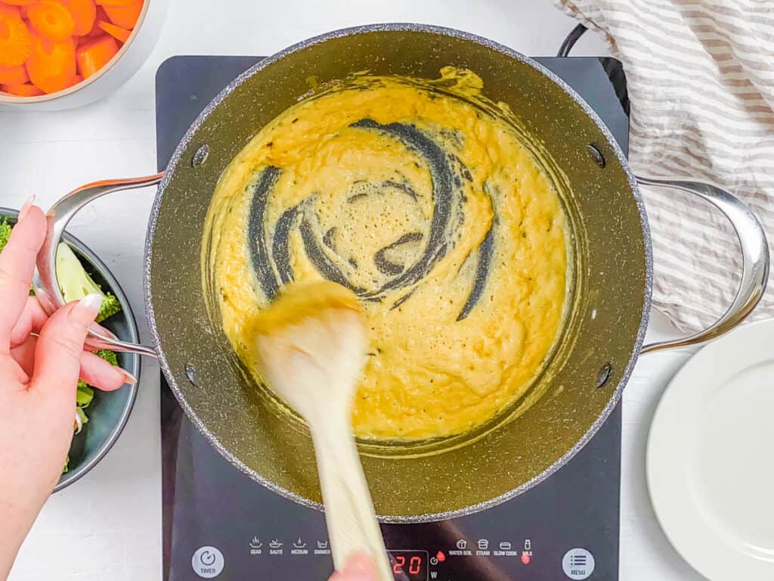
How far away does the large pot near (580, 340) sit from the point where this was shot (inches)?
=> 27.7 in
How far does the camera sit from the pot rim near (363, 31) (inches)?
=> 24.4 in
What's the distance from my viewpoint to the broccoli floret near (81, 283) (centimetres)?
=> 67.8 cm
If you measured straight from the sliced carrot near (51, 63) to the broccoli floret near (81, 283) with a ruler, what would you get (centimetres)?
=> 13.5 cm
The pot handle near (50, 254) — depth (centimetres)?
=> 60.0 cm
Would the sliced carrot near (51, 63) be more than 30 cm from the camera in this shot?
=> yep
